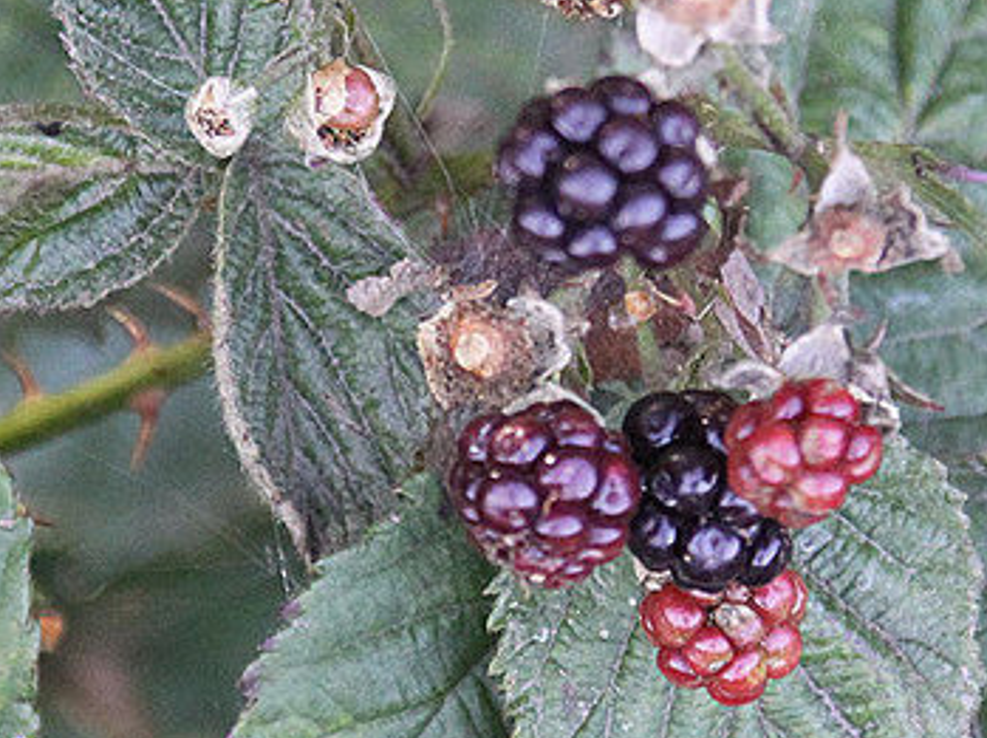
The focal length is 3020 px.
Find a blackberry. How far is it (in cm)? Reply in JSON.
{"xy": [606, 176], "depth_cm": 21.7}
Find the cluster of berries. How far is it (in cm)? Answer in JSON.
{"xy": [677, 510], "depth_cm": 22.8}
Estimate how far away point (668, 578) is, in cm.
23.5
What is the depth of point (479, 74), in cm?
31.9
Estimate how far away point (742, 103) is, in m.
0.235
